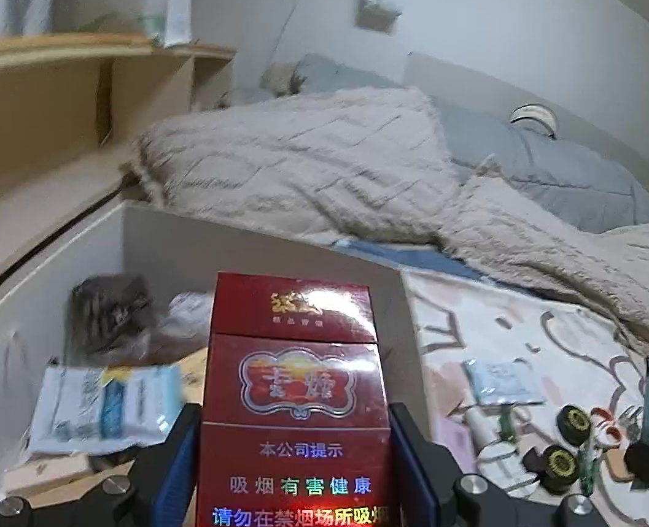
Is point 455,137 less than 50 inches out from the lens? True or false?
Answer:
True.
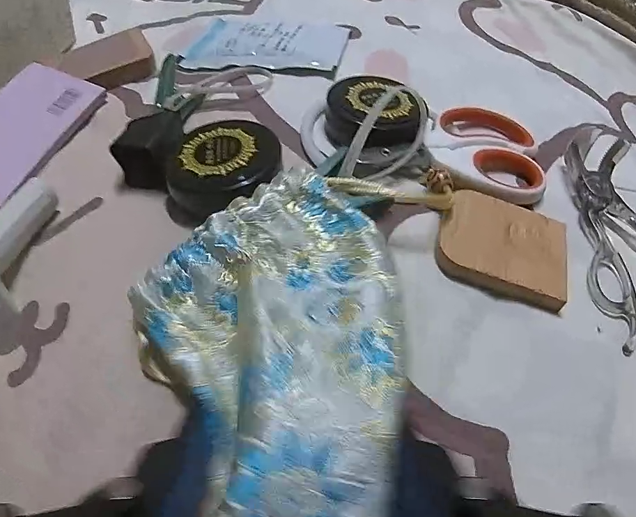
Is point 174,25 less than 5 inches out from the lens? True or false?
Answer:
False.
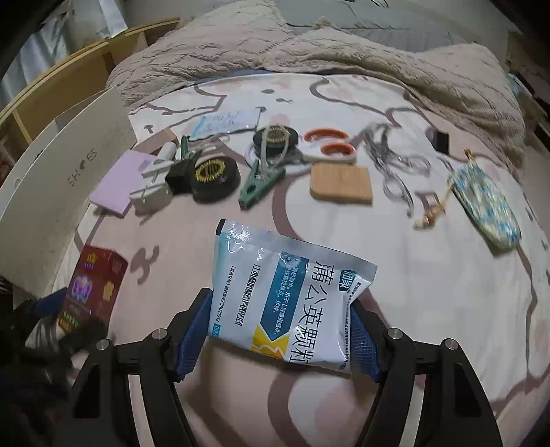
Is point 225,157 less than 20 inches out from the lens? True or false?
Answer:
True.
